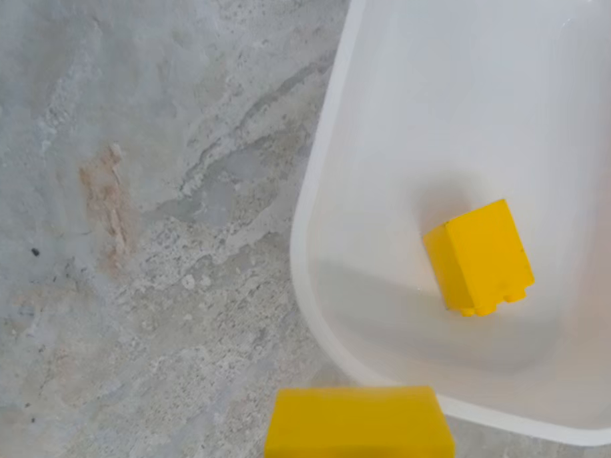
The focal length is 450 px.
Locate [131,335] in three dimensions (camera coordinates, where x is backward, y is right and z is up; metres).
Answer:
(-0.207, -0.076, -0.045)

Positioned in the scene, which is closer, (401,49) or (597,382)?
(597,382)

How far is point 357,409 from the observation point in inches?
3.00

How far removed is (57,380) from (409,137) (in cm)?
19.5

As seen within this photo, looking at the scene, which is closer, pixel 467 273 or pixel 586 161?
pixel 467 273

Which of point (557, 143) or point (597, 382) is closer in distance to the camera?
point (597, 382)

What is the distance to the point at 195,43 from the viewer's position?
237 millimetres

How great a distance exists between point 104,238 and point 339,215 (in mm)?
107

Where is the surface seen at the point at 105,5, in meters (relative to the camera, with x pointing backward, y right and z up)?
(-0.237, -0.093, 0.098)

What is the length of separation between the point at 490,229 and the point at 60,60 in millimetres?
210

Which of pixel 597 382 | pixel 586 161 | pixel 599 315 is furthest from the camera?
pixel 586 161

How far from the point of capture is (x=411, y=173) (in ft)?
0.752

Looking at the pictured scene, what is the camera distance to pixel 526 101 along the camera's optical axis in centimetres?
24.1

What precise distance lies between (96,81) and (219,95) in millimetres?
55

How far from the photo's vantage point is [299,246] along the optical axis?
0.502 feet

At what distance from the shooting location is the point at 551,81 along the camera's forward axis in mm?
244

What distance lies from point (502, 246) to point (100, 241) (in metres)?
0.181

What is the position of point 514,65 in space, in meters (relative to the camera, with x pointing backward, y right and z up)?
(-0.245, 0.116, 0.083)

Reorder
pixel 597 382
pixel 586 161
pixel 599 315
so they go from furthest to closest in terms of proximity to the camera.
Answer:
pixel 586 161 → pixel 599 315 → pixel 597 382

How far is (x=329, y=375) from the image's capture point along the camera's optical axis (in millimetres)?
209

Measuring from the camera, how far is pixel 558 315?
217 mm

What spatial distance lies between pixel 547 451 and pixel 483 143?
154 mm

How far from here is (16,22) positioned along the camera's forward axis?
23.2 centimetres
